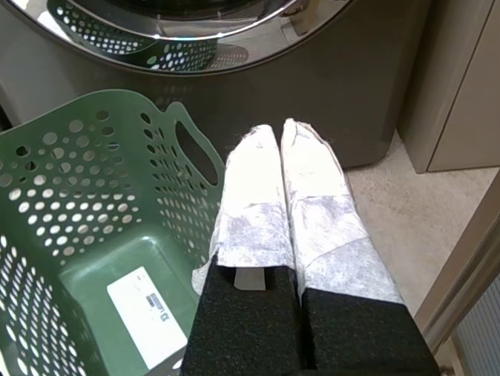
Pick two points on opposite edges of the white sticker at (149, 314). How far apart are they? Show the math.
Physical span ≈ 6.7 cm
Edges: (127, 328), (166, 305)
Apparent span = √((166 − 127)² + (328 − 305)²) = 45 px
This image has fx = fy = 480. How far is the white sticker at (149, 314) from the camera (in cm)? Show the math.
Depth = focal length × physical span / apparent span = 480 × 6.7 / 45 = 71.5 cm
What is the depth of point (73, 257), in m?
0.788
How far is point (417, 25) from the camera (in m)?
0.669
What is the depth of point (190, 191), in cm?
64.0
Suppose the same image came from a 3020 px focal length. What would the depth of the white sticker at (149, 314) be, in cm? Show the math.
Depth = focal length × physical span / apparent span = 3020 × 6.7 / 45 = 449.6 cm
